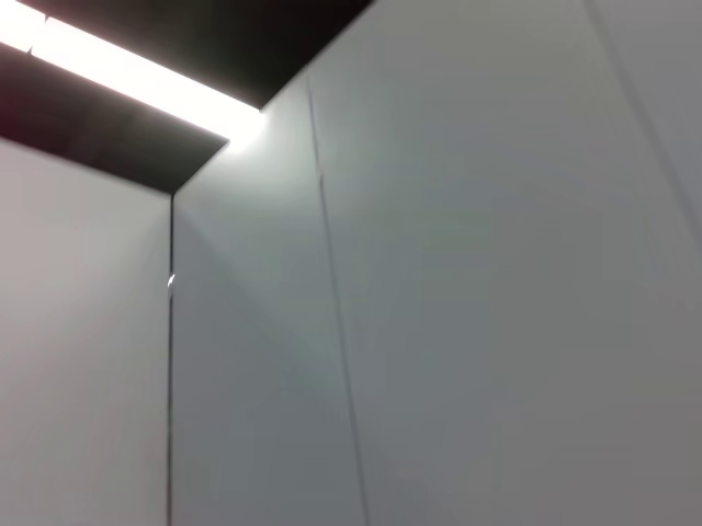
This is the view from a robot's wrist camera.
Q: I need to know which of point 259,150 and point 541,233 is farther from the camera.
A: The farther one is point 259,150.
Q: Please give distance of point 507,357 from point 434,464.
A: Roughly 121 mm.
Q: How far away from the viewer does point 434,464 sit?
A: Somewhere near 589 mm.
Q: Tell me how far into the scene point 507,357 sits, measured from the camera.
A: Close to 548 mm.
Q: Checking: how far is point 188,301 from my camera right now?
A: Somewhere near 1046 mm.
